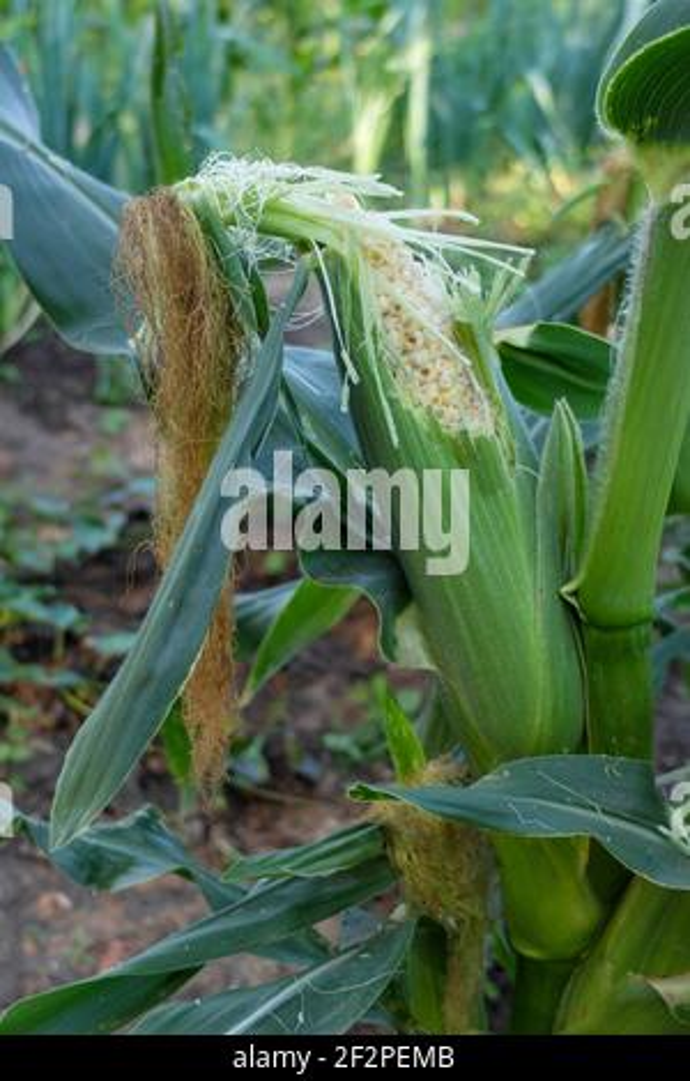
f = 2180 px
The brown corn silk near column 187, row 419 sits 75.2 cm from the camera.
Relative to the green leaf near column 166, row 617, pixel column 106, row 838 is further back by 21.9 cm.
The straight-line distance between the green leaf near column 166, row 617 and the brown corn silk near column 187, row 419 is 10.6 cm.
